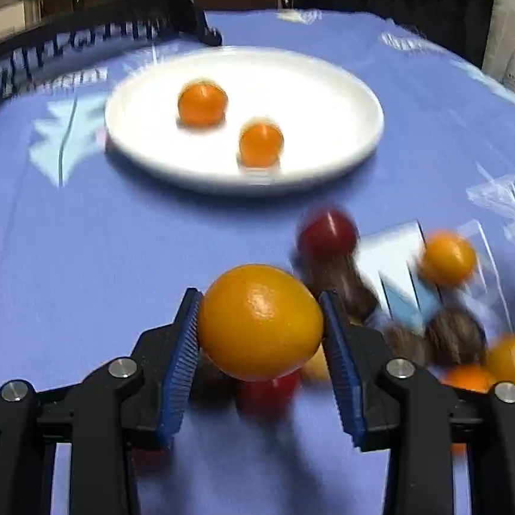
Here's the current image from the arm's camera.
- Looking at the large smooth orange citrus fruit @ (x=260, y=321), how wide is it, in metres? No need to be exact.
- 0.04m
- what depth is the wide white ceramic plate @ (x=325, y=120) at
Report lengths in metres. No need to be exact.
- 0.36m
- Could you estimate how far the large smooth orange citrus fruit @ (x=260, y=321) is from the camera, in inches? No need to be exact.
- 4in
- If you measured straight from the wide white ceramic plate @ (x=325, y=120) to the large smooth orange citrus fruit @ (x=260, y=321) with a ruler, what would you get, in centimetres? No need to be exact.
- 29cm
